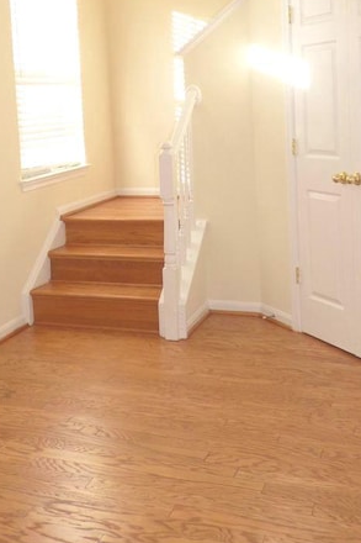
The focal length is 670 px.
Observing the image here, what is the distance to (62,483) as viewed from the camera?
108 inches

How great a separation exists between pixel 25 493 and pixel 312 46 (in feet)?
8.89

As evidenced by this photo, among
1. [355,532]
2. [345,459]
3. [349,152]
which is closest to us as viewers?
[355,532]

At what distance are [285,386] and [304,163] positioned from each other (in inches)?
50.7

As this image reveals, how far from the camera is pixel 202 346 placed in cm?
414

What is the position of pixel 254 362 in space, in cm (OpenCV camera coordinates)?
(40, 48, 387)

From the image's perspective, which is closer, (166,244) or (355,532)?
(355,532)

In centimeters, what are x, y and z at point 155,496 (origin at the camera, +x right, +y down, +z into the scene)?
(-10, 82, 265)

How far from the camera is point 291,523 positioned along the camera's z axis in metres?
2.48

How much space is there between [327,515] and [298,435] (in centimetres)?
57

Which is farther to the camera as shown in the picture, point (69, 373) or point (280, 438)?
point (69, 373)

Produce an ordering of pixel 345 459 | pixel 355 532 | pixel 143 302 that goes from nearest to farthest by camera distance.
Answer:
1. pixel 355 532
2. pixel 345 459
3. pixel 143 302

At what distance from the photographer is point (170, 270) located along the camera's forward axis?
13.7ft

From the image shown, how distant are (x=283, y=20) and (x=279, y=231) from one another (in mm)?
1307

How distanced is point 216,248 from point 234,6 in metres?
1.62

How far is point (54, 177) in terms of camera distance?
4894 millimetres

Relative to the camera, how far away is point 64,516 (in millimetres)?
2534

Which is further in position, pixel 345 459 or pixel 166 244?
pixel 166 244

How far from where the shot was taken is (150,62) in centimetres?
574

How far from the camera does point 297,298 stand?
4253mm

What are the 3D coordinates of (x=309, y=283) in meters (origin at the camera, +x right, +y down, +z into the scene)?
(0.77, 0.05, 4.16)

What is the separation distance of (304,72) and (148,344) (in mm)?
1879

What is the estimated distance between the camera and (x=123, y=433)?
312 centimetres
